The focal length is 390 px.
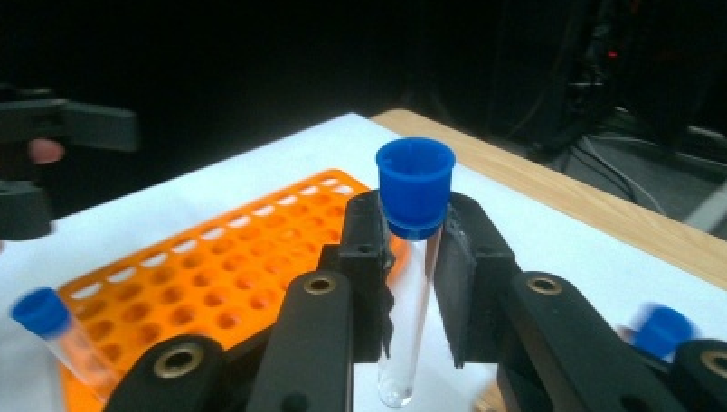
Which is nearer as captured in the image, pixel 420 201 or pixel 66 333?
pixel 420 201

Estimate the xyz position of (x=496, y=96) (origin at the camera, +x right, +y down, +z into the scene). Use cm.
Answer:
(50.4, -41.5, 147.7)

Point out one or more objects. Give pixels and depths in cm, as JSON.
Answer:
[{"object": "blue cap", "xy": [413, 214], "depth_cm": 6.9}]

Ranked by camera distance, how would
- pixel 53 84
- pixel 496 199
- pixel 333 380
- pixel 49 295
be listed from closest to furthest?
pixel 333 380, pixel 49 295, pixel 496 199, pixel 53 84

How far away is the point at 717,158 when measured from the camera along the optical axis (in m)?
1.579

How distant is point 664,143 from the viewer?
4.720 ft

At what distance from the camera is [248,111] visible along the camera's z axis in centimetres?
127.6

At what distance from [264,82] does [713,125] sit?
74.67 inches

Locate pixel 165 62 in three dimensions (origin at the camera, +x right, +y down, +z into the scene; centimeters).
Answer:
(-52.8, -38.4, 105.0)

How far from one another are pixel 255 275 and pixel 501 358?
22.6 centimetres

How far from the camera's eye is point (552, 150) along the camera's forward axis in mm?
1610

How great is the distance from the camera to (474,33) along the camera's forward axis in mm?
1363

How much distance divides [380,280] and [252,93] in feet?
4.243

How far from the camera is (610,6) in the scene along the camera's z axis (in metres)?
1.624

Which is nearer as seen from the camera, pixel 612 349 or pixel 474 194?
pixel 612 349

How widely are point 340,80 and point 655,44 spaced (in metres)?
1.283

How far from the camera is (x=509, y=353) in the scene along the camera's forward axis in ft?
0.239

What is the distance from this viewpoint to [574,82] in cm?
156.7
